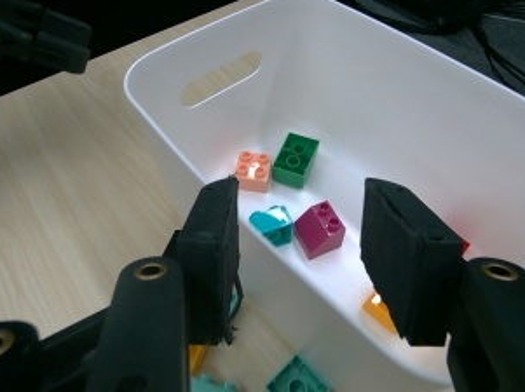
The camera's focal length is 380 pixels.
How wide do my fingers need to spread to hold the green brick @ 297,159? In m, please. 0.032m.
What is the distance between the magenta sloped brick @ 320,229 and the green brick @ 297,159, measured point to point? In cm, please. 7.8cm.
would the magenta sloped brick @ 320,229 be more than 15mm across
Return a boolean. True
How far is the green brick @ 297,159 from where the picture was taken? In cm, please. 35.2cm.
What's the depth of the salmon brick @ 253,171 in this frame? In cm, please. 35.0cm.
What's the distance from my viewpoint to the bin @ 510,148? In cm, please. 25.0cm.
